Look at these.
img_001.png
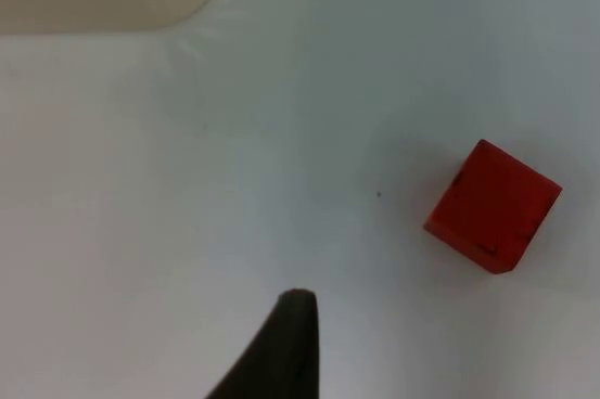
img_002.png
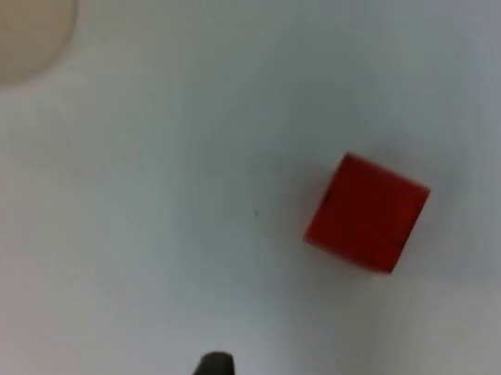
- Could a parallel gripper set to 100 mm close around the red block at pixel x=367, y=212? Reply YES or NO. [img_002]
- YES
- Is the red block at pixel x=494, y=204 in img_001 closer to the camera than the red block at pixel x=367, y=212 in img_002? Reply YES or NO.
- NO
